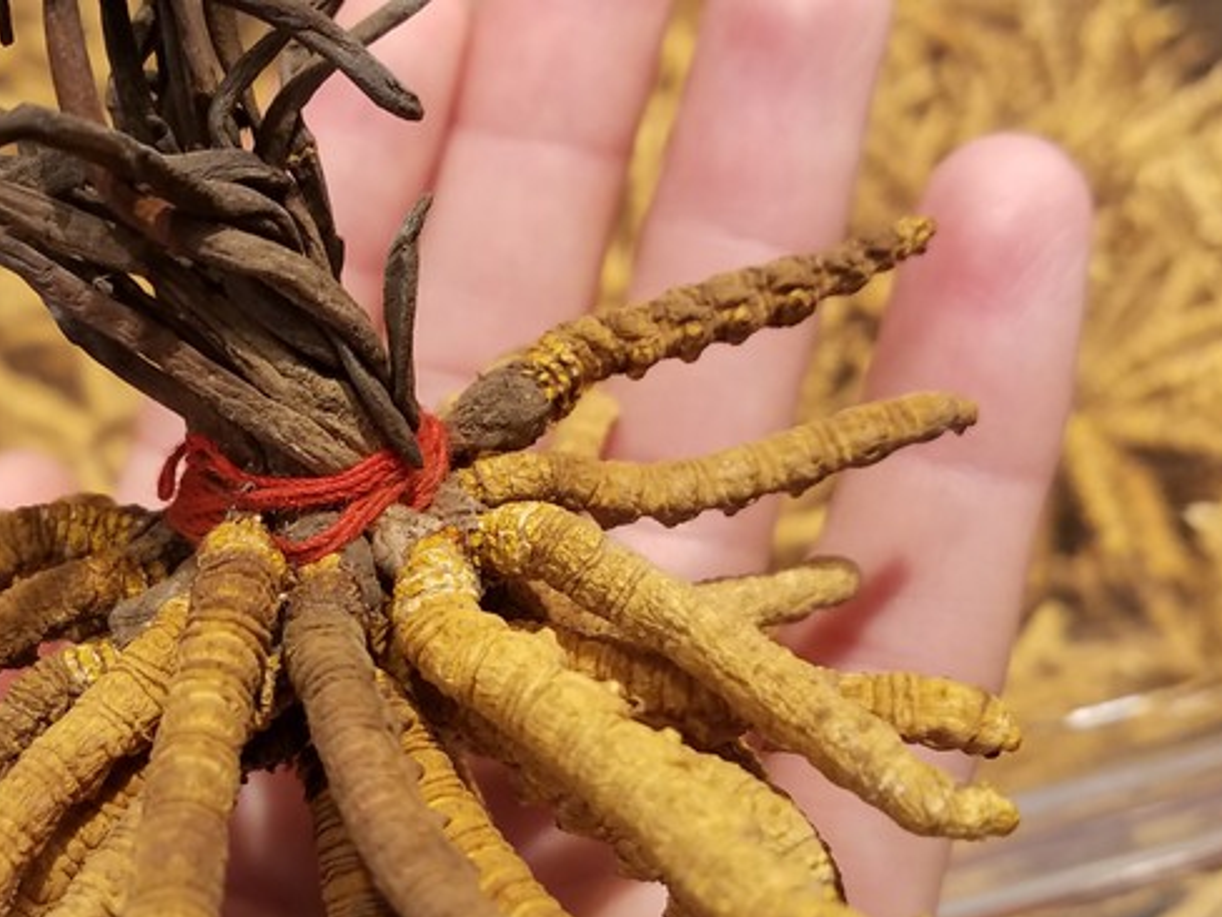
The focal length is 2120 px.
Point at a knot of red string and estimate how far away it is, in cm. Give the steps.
Pixel: (341, 489)
Opposite edges: (164, 497), (444, 479)
Span in pixels = √((444 - 164)² + (497 - 479)²) = 281 px
Physical span ≈ 1.9 cm
Depth = focal length · physical span / span in pixels = 2120 · 1.9 / 281 = 14.3 cm
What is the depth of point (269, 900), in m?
0.178
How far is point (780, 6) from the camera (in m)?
0.188
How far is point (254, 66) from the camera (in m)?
0.133
